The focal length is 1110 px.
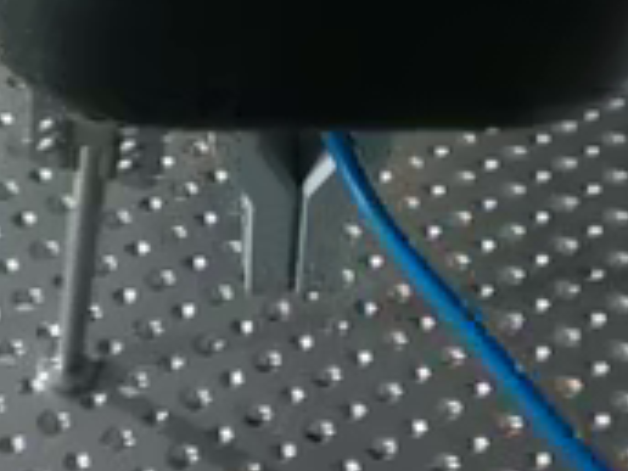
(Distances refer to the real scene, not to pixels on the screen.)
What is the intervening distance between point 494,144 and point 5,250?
0.636 feet

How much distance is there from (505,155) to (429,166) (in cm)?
3.3

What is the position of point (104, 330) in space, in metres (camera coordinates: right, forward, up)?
(-0.067, 0.350, -0.030)

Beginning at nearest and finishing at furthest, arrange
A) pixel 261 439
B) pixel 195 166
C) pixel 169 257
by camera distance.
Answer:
1. pixel 261 439
2. pixel 169 257
3. pixel 195 166

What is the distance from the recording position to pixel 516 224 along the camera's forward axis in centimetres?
41.8

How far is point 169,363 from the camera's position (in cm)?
35.2

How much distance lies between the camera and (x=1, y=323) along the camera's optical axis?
1.128ft

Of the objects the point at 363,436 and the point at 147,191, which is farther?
the point at 147,191

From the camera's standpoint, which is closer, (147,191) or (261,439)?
(261,439)

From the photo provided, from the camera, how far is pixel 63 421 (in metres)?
0.33

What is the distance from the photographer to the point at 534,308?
0.40 metres

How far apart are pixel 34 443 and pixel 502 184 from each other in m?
0.20

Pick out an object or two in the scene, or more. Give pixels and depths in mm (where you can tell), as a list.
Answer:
- upright post (74, 268): 292 mm
- cable (487, 359)

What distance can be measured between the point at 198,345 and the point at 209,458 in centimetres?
4.0

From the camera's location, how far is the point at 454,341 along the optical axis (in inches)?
15.02

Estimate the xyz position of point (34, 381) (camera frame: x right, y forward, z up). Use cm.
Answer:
(-8.6, 33.5, -4.5)

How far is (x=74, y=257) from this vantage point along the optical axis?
28.7 cm

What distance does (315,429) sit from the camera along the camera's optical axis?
350 millimetres
